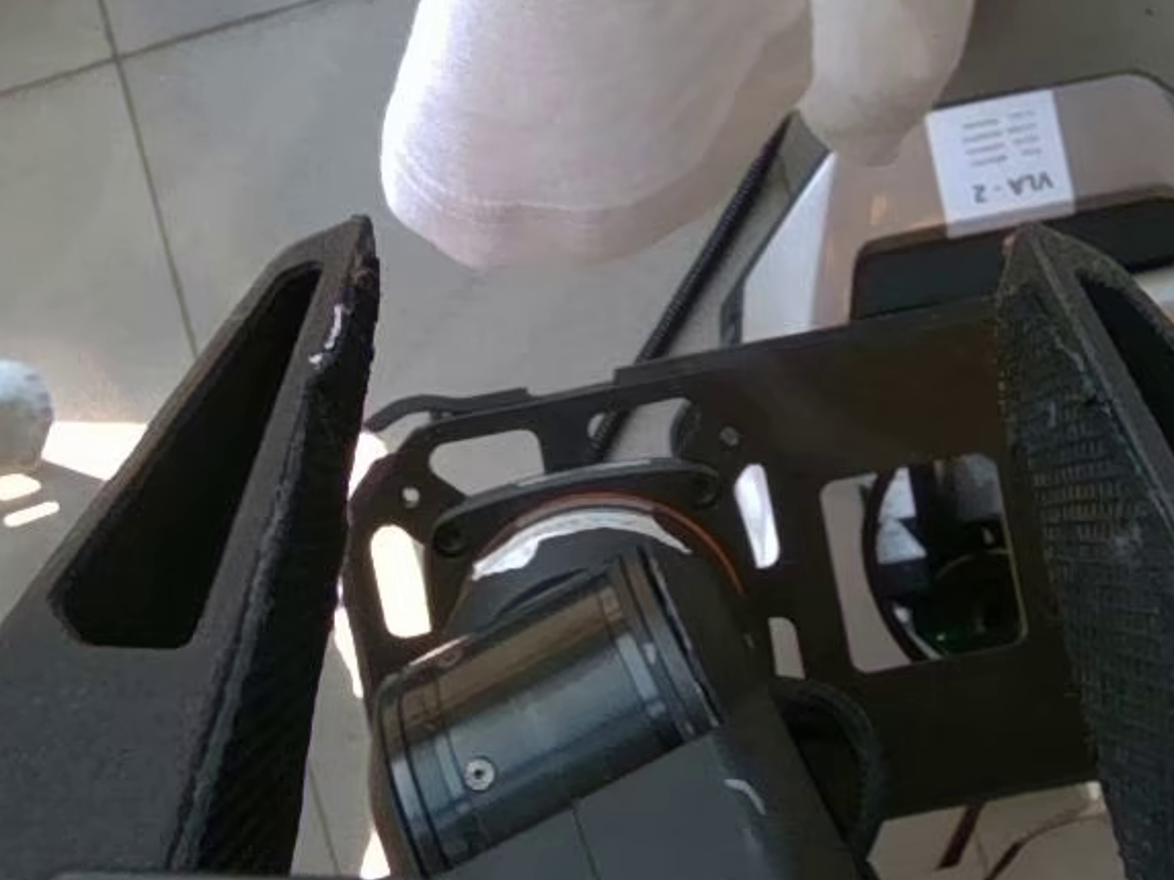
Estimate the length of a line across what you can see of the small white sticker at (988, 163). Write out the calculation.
Actual span ≈ 10.6 cm
Endpoints: (935, 174), (1064, 148)
Apparent span = sqrt((1064 - 935)^2 + (174 - 148)^2) = 132 px
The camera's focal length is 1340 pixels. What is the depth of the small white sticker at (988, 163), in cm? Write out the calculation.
Distance from the camera = focal length * actual span / apparent span = 1340 * 10.6 / 132 = 107.6 cm
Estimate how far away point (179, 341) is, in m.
1.27
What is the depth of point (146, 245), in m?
1.28
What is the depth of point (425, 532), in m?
0.42
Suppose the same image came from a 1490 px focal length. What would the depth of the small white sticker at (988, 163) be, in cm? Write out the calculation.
Distance from the camera = focal length * actual span / apparent span = 1490 * 10.6 / 132 = 119.7 cm
